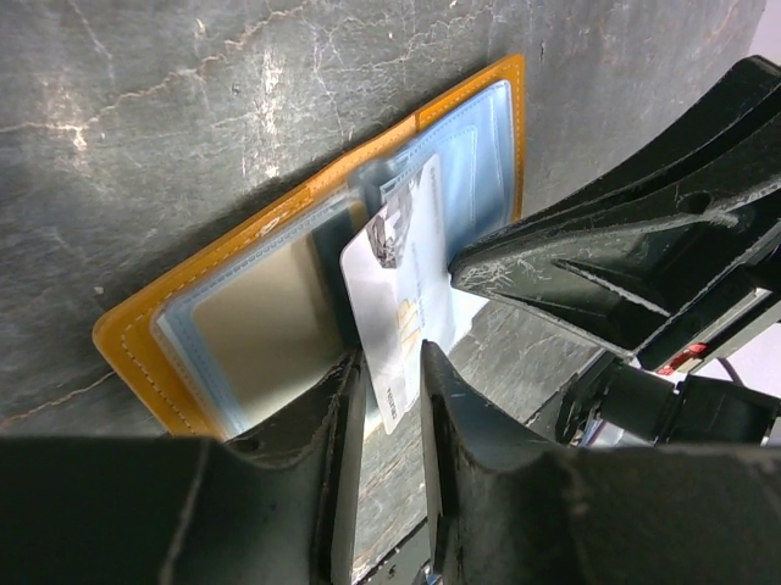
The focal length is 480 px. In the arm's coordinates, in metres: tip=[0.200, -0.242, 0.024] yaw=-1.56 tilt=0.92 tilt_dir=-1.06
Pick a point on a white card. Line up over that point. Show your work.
White card: at (403, 274)
Where the gripper would land: (380, 351)
Error right in the picture ~ 0.011 m
Error up in the picture ~ 0.023 m
Picture right, in the arm's axes = (cos(yaw), sin(yaw)) = (cos(-1.56), sin(-1.56)) = (0.011, -1.000)
Picture up, in the arm's axes = (-sin(yaw), cos(yaw)) = (1.000, 0.011)
Move = error right * picture right + error up * picture up = 0.011 * (0.011, -1.000) + 0.023 * (1.000, 0.011) = (0.023, -0.011) m
Goal = tip + move = (0.200, -0.242) + (0.023, -0.011) = (0.223, -0.253) m
Length of the move = sqrt(0.023**2 + (-0.011)**2) = 0.025 m
Lined up before moving (within 0.02 m)? 0.025 >= 0.02, so no
